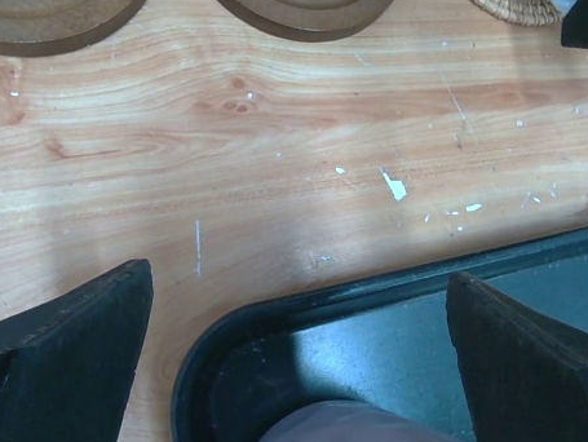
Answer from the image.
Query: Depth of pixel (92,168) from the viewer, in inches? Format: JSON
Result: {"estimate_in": 7.8}
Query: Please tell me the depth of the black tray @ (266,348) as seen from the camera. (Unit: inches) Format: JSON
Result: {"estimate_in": 8.1}
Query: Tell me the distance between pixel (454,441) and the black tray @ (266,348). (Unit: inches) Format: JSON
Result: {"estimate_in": 3.4}
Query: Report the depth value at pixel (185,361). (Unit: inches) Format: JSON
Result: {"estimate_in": 7.0}
